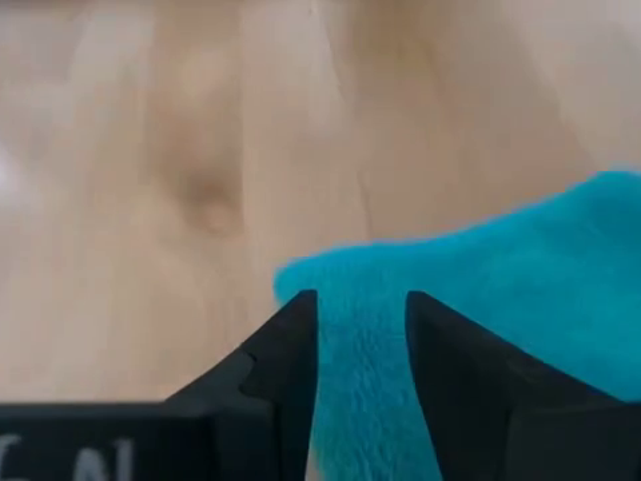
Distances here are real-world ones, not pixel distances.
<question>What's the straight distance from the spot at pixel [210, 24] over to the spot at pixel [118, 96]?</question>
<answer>Approximately 0.069 m</answer>
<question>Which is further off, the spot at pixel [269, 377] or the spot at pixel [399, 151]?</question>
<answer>The spot at pixel [399, 151]</answer>
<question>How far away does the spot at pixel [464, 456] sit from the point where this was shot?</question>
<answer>Approximately 0.076 m</answer>
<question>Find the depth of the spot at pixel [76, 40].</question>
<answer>Approximately 0.250 m</answer>
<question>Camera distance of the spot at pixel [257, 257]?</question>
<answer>Approximately 0.164 m</answer>
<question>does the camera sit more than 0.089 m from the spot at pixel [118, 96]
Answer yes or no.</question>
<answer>Yes</answer>
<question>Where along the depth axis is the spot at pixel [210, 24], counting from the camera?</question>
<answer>Approximately 0.247 m</answer>
